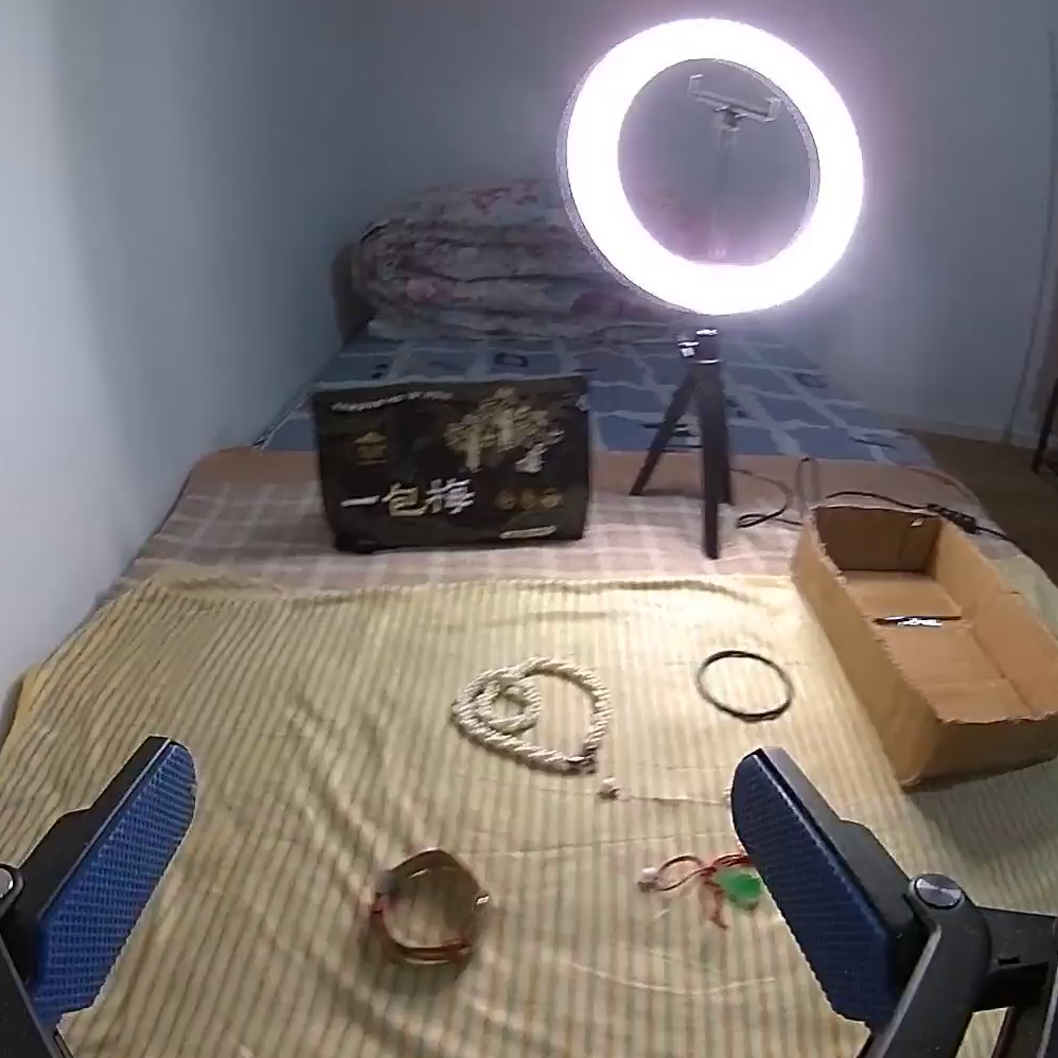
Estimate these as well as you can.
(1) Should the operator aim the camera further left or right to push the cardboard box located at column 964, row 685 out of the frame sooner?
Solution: Left.
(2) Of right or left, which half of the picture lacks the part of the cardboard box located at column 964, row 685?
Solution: Left.
